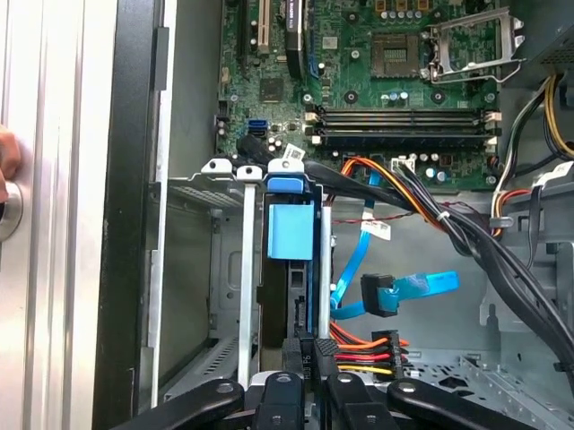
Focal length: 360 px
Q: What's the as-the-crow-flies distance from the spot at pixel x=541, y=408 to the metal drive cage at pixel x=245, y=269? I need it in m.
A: 0.210 m
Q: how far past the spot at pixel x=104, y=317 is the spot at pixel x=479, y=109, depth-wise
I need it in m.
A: 0.140 m
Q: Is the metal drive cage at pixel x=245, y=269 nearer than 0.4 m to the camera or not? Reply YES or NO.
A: YES
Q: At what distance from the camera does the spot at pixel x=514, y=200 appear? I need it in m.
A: 0.268 m
